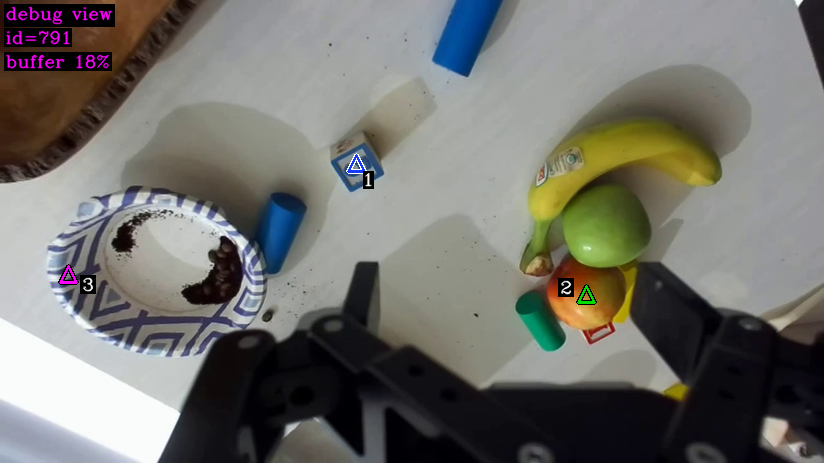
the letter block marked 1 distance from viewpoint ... 0.347 metres
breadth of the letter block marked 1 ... 0.032 metres
